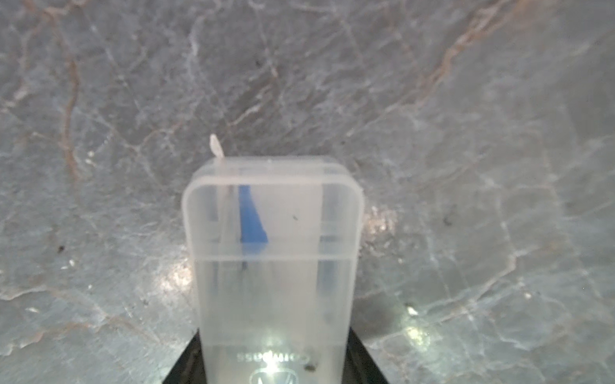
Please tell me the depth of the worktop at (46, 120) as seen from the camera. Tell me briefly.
Looks like 6.2 centimeters.
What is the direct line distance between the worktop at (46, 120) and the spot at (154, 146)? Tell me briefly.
Just about 2.9 centimeters.
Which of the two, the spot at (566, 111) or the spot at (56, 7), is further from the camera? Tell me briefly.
That would be the spot at (566, 111).
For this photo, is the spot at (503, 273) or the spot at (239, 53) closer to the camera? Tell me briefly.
Closer: the spot at (239, 53)
